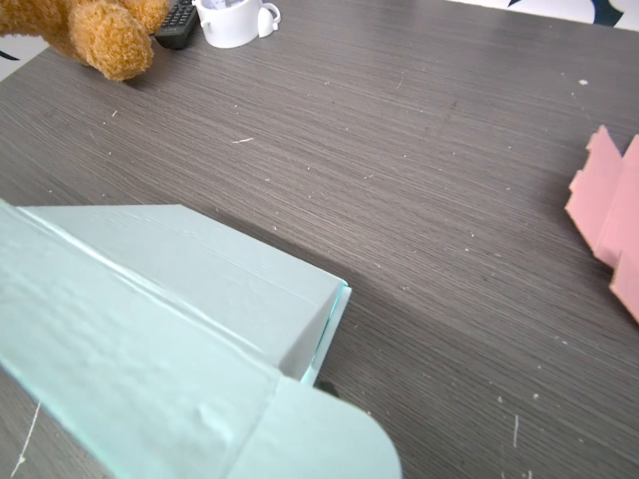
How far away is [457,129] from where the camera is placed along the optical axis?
0.289 metres

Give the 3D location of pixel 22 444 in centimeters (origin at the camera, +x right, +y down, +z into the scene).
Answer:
(-21.2, 13.8, 16.3)

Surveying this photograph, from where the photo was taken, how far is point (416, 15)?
1.272 feet

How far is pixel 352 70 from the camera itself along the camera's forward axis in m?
0.337

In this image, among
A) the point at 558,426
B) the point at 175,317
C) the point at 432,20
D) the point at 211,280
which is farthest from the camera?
the point at 432,20

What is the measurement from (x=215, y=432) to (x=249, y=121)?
0.995 feet

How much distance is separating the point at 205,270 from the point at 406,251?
0.165 m

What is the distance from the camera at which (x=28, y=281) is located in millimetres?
67

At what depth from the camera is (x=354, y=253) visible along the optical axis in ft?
0.748

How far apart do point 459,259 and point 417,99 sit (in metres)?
0.180

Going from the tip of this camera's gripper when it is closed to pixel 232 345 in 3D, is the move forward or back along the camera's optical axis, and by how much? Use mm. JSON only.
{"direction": "back", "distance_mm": 17}

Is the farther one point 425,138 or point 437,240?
point 425,138

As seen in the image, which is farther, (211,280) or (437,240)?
(437,240)

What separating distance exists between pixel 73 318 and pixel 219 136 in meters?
0.268

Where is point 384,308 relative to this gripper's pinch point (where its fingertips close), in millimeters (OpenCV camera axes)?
(60, -3, 115)

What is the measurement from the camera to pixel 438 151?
10.88 inches

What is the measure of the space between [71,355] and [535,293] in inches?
10.42

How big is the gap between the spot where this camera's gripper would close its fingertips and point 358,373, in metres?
0.109

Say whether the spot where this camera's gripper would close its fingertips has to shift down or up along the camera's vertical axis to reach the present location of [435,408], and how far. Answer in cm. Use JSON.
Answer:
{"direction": "down", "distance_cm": 5.0}

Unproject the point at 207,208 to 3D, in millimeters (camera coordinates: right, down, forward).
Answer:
(-111, -28, 249)

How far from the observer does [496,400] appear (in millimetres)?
184

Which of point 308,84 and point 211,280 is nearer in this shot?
point 211,280

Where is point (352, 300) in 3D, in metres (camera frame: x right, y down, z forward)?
(0.024, 0.044, 0.210)

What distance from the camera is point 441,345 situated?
19.8 centimetres

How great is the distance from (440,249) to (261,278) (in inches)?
6.20

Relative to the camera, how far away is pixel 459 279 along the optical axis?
219mm

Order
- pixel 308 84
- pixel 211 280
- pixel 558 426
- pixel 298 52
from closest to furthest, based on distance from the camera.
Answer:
pixel 211 280, pixel 558 426, pixel 308 84, pixel 298 52
